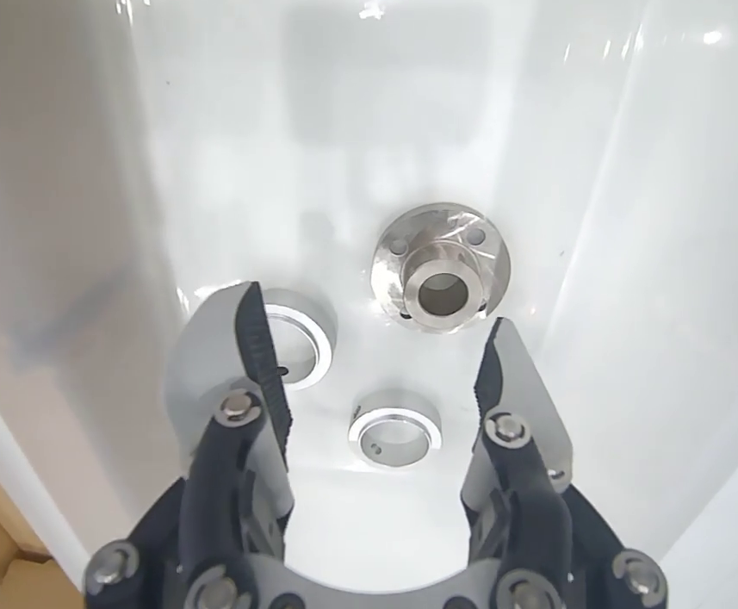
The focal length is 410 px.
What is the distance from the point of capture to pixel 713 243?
16.1cm

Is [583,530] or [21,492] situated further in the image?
[21,492]

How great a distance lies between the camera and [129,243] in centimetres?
16.9

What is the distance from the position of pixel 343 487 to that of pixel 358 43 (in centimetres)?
23.0

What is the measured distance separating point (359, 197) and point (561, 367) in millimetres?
124

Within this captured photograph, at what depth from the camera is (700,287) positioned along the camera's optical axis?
0.170 m

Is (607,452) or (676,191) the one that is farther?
(607,452)

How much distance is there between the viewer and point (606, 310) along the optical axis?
0.179 metres

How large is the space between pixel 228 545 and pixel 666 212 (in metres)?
0.183

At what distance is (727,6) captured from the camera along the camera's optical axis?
0.405ft

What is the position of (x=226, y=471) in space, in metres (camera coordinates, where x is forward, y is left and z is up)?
(0.077, 0.027, -0.032)

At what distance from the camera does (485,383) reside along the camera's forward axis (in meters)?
0.108

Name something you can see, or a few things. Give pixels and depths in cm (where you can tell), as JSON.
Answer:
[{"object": "smaller ring", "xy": [395, 428]}, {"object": "wide metal ring", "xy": [306, 338]}, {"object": "metal flanged hub", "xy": [440, 278], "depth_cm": 15.8}, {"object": "clear plastic tray", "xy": [610, 253]}]

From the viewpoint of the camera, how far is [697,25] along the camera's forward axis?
12.7cm

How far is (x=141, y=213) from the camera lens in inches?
6.63

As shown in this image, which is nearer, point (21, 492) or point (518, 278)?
point (21, 492)

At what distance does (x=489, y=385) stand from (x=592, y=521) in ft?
0.128

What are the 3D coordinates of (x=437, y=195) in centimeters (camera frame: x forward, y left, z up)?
(16.1, -2.6, 4.2)
